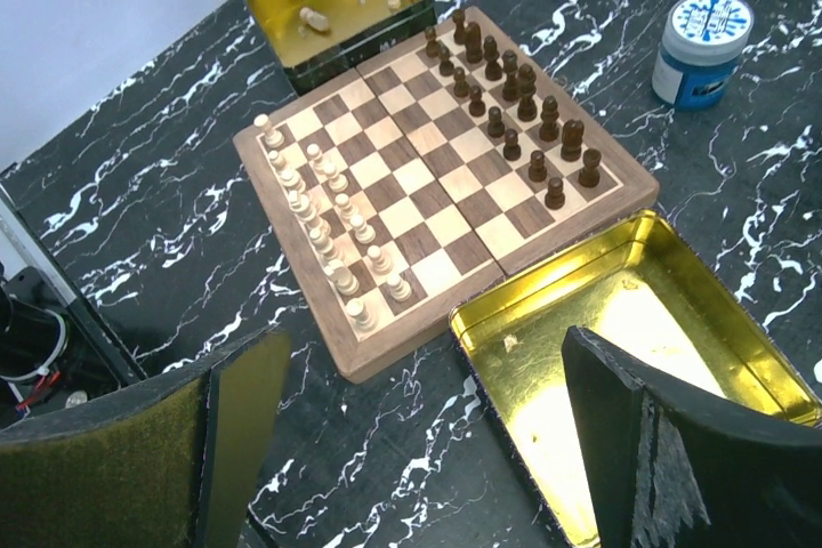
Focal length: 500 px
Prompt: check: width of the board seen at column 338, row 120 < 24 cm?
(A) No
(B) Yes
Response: B

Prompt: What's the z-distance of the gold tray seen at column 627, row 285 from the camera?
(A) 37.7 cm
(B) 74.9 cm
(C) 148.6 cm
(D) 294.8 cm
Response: A

